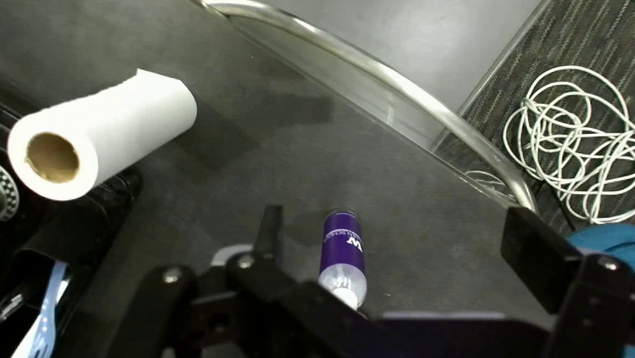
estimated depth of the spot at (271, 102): 0.472 meters
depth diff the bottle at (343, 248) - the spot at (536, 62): -0.848 meters
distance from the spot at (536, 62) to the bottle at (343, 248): 1.165 meters
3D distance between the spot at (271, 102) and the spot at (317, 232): 0.176 meters
